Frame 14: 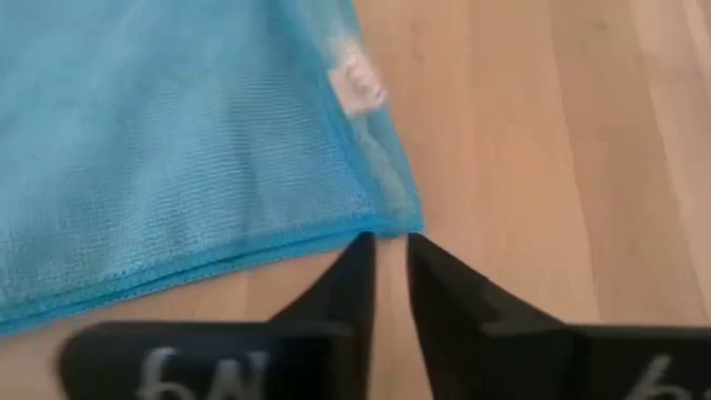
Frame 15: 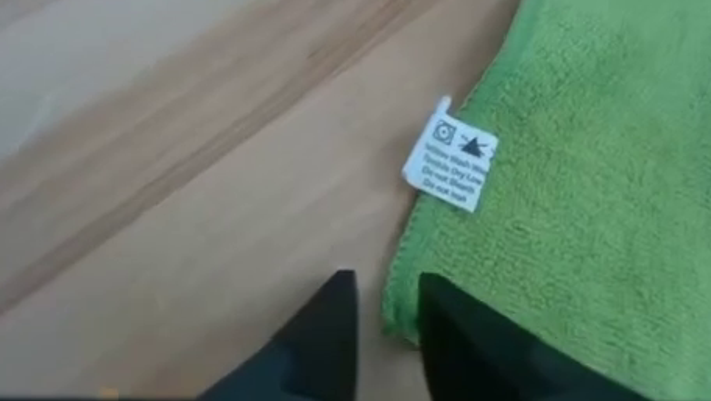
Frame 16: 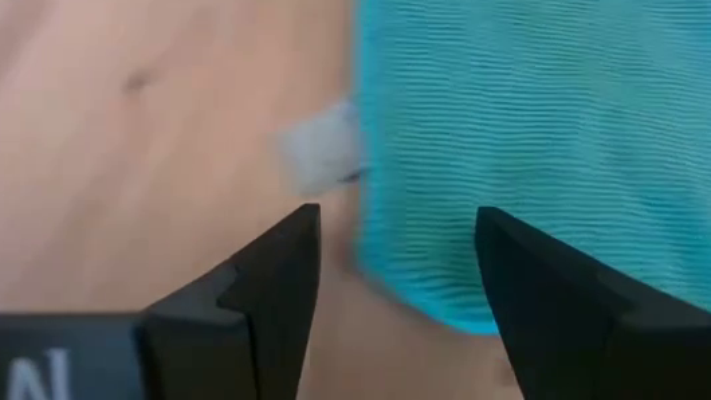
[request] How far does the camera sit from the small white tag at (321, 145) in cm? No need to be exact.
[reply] 12 cm.
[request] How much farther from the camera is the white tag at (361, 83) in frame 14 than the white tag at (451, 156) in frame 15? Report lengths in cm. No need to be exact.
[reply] 4 cm.
